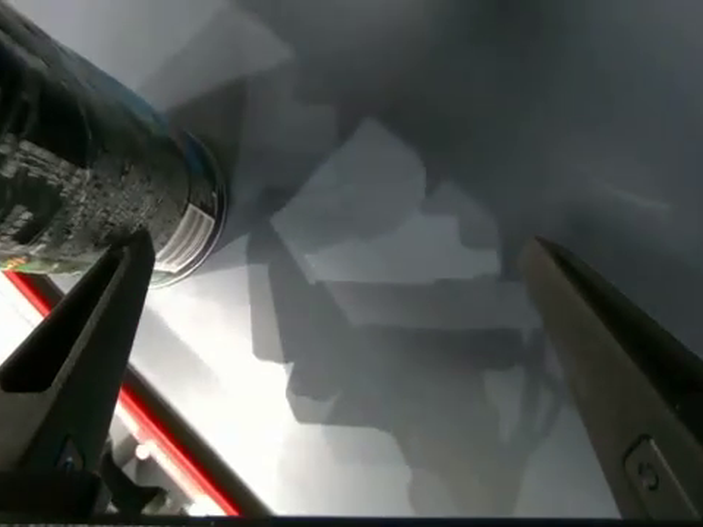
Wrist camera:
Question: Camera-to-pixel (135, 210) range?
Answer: 12.6 cm

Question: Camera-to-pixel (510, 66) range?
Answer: 21.7 cm

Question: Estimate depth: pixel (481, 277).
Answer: 20.5 cm

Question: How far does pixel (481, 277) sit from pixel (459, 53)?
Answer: 10.1 cm

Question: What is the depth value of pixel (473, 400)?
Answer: 19.8 cm

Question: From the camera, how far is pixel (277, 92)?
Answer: 21.5 cm

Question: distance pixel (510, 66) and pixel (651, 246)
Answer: 9.7 cm

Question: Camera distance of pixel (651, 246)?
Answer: 20.8 cm

